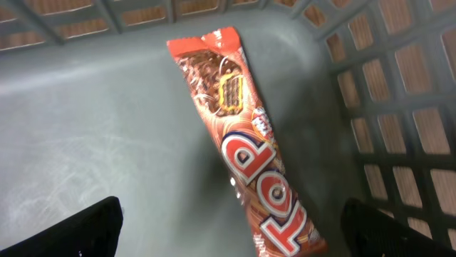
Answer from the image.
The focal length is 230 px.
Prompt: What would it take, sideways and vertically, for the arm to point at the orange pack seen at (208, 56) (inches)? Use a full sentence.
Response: The alignment correction needed for the orange pack seen at (208, 56) in the gripper's own frame is 0.6 in to the left and 1.8 in up.

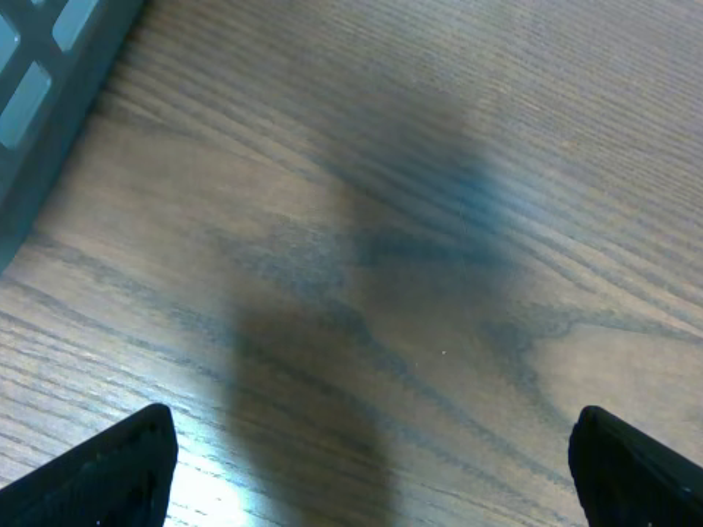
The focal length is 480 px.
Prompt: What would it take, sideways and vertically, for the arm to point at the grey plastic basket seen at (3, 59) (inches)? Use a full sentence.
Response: The alignment correction needed for the grey plastic basket seen at (3, 59) in the gripper's own frame is 4.0 in to the left and 2.6 in up.

